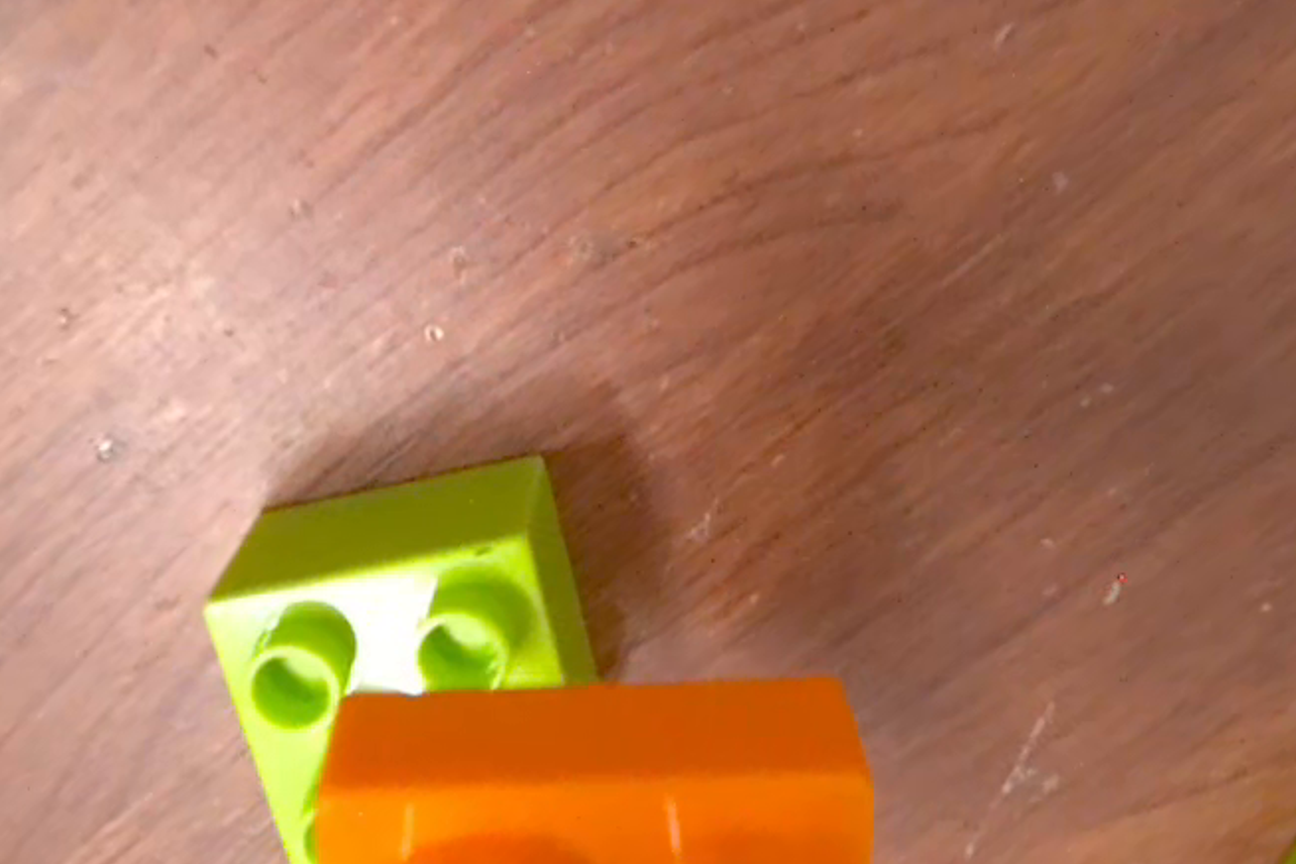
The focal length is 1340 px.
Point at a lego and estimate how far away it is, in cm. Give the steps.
Pixel: (399, 589)
Edges: (237, 716), (579, 608)
Apparent size = sqrt((579 - 237)**2 + (716 - 608)**2) = 359 px
True size ~ 3.5 cm
Distance = focal length * true size / apparent size = 1340 * 3.5 / 359 = 13.1 cm
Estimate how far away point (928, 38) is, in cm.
12.5
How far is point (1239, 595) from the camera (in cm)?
14.1
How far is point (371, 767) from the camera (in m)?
0.080
